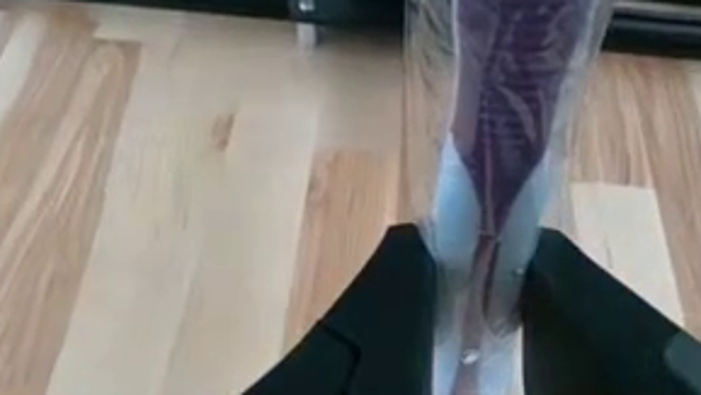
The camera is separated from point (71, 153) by 0.395 m.
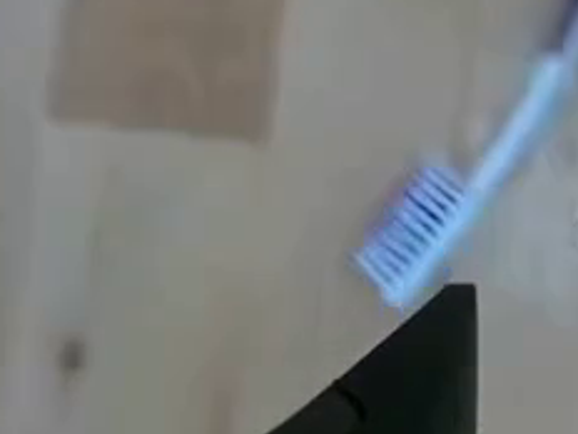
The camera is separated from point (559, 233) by 0.181 m.
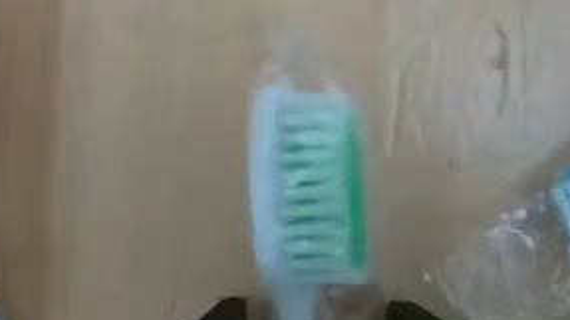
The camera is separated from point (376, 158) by 0.097 m.
